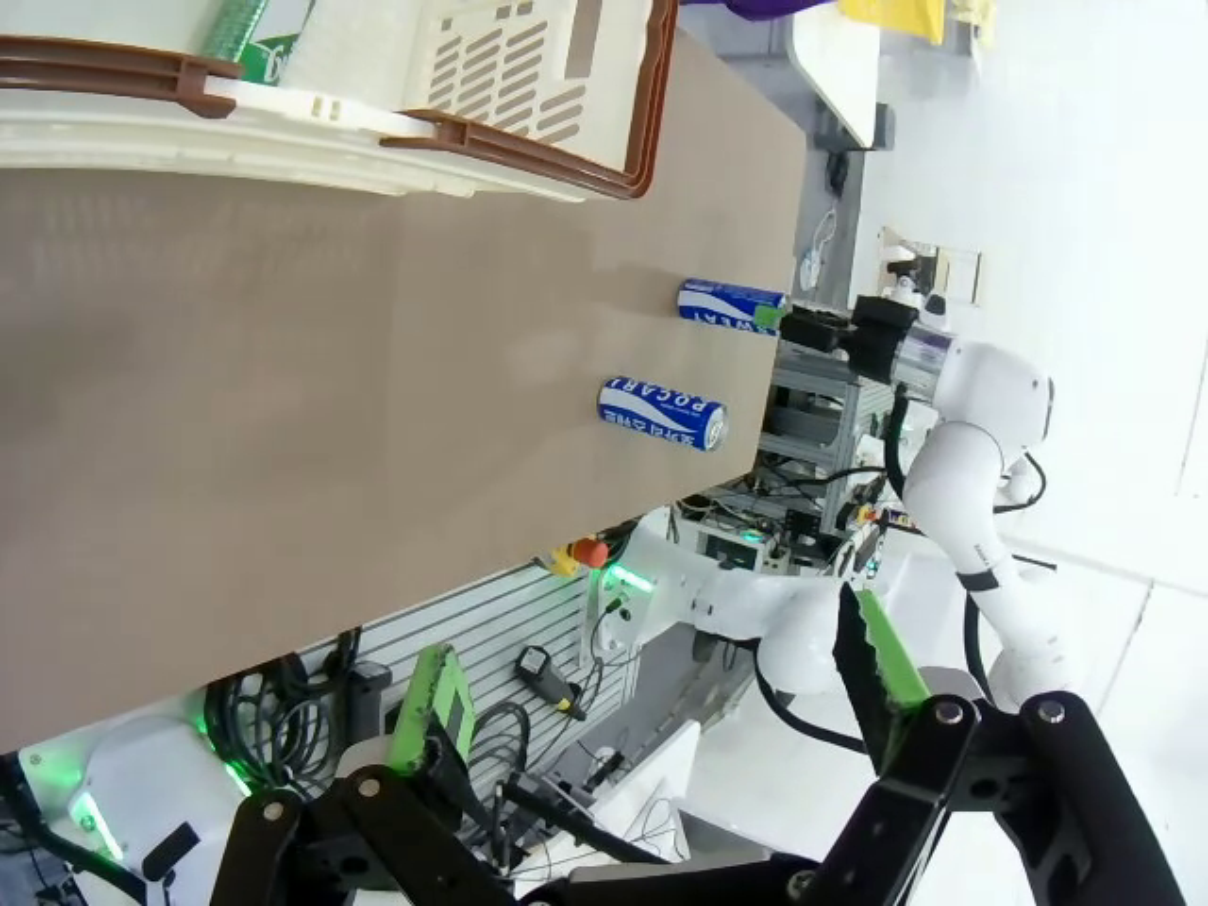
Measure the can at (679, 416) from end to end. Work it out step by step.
Actual size ≈ 14.1 cm
Opposite edges: (599, 394), (728, 431)
Size in pixels = sqrt((728 - 599)^2 + (431 - 394)^2) = 134 px
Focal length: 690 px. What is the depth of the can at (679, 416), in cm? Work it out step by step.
Depth = focal length * actual size / size in pixels = 690 * 14.1 / 134 = 72.6 cm
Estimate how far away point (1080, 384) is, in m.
3.66
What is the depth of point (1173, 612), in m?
3.46
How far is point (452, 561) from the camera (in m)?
0.60
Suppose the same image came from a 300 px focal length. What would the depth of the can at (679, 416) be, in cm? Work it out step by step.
Depth = focal length * actual size / size in pixels = 300 * 14.1 / 134 = 31.6 cm
